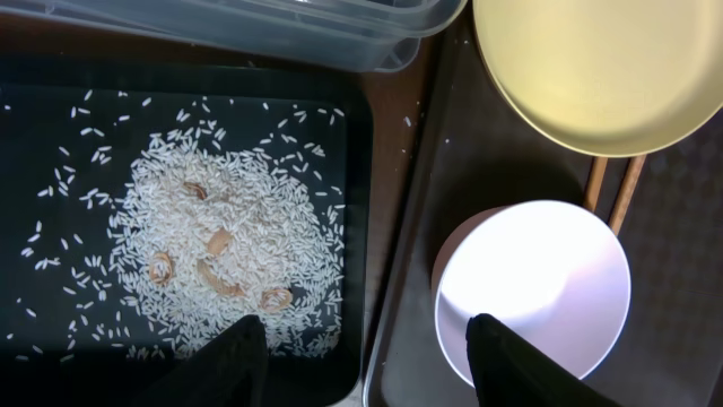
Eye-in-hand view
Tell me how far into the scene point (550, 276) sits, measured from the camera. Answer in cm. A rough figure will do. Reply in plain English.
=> In this image, the depth of point (550, 276) is roughly 26 cm.
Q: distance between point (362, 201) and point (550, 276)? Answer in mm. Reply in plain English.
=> The distance from point (362, 201) to point (550, 276) is 148 mm.
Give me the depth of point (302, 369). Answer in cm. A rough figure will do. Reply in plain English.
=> The camera is separated from point (302, 369) by 24 cm.
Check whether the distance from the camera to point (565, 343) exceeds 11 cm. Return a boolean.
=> True
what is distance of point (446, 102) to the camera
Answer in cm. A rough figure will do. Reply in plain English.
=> The estimated depth of point (446, 102) from the camera is 23 cm.
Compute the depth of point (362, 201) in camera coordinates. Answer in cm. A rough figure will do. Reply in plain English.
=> The distance between the lens and point (362, 201) is 22 cm.
